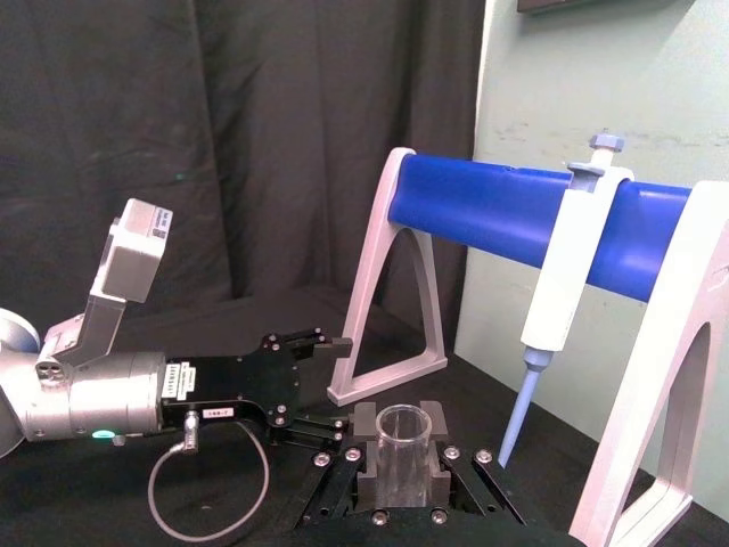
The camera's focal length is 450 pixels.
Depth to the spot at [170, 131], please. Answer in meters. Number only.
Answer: 0.636
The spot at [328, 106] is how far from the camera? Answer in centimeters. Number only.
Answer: 74.9
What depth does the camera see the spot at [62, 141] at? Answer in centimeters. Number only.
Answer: 58.0
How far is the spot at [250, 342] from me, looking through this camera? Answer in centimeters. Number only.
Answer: 64.4
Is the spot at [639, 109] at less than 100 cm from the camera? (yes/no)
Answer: Yes
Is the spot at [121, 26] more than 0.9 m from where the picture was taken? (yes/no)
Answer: No
